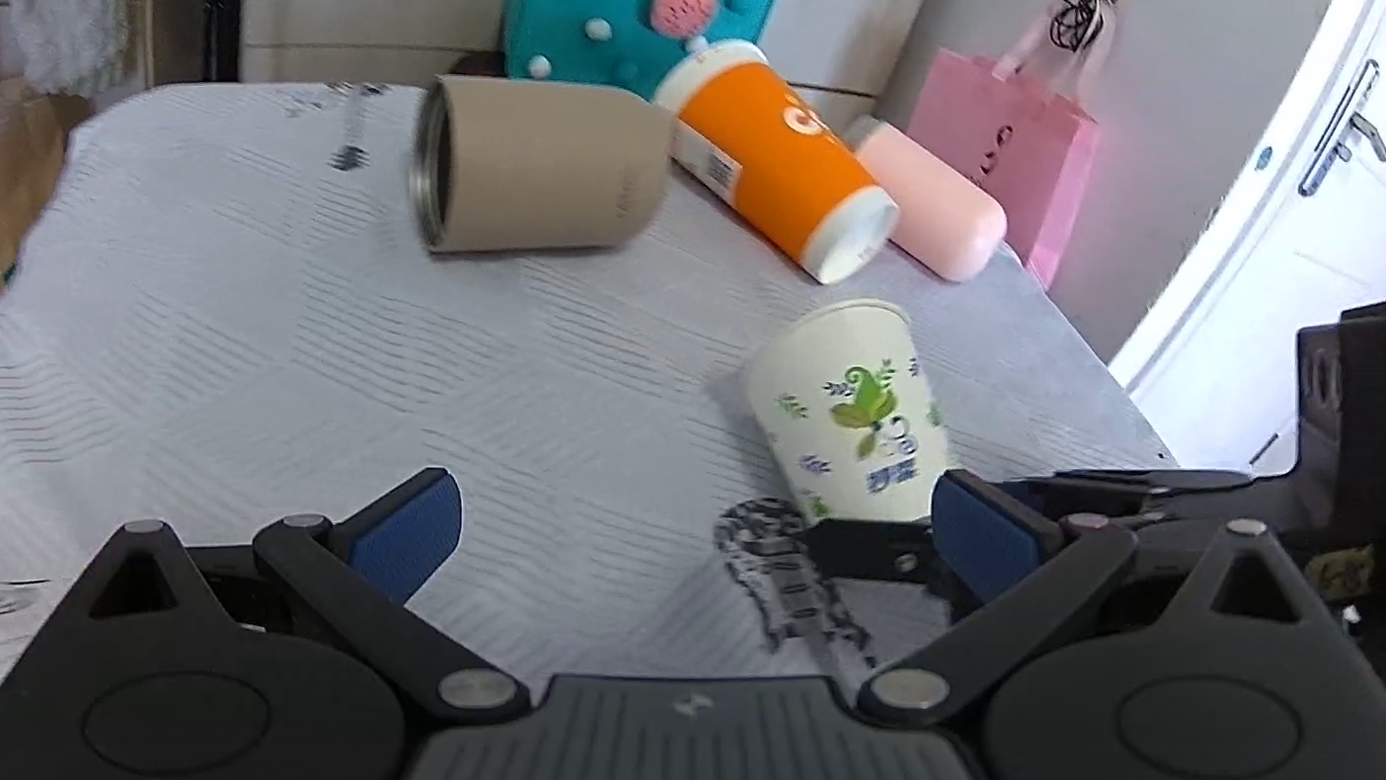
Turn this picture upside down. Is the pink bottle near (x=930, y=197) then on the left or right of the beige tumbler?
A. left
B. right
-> A
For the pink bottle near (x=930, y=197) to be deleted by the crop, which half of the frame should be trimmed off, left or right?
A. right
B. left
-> A
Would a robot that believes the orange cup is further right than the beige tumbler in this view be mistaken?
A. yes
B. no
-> B
